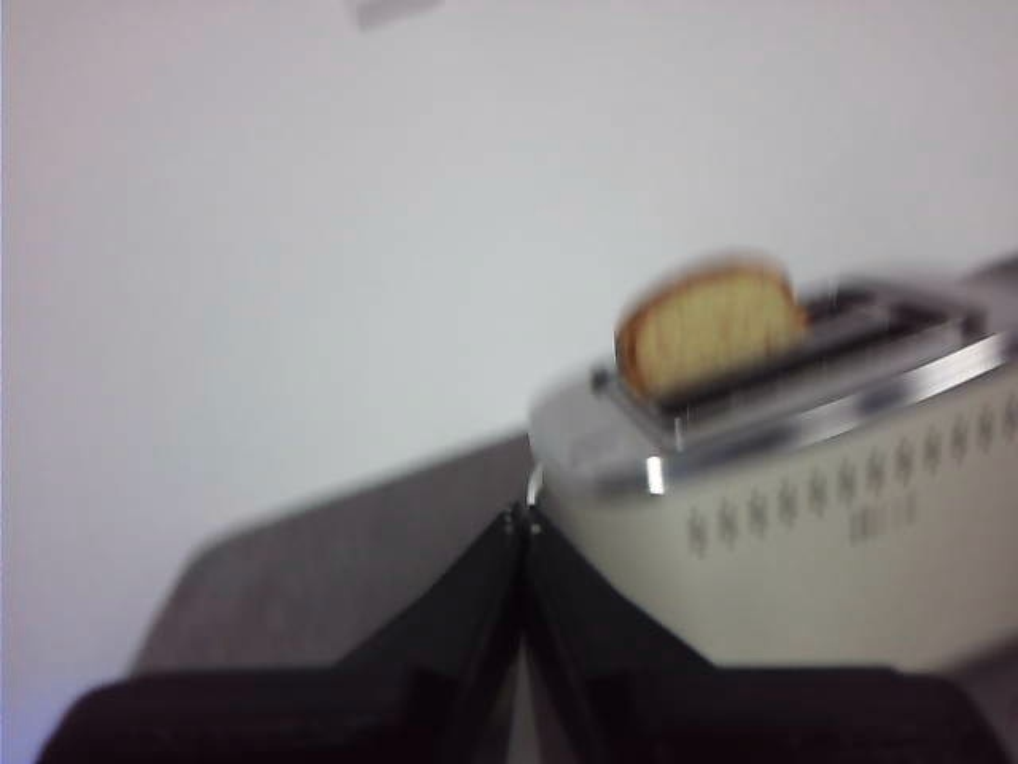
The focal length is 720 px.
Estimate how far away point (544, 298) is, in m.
0.803
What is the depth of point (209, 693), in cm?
5.6
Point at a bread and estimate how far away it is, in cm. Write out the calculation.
Position in the image: (729, 314)
Edges: (618, 358), (790, 290)
Size in the image = √((790 - 618)² + (358 - 290)²) = 185 px
True size ≈ 9.8 cm
Distance from the camera = focal length × true size / size in the image = 720 × 9.8 / 185 = 38.1 cm
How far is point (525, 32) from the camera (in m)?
0.707
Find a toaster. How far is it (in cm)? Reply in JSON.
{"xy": [812, 508], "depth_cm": 30.9}
